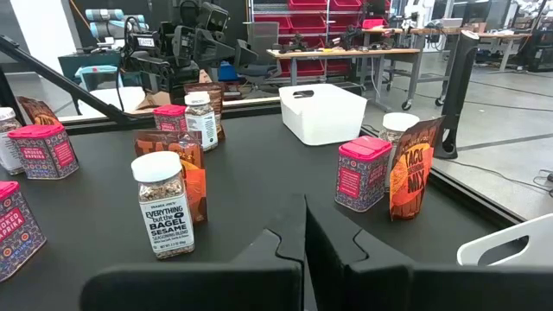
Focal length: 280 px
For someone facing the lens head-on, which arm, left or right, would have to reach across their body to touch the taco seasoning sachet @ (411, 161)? right
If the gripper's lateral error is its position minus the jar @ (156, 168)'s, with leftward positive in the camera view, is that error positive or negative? negative
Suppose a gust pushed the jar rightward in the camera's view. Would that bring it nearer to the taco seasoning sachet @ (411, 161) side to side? yes
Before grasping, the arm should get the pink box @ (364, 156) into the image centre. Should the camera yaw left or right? right
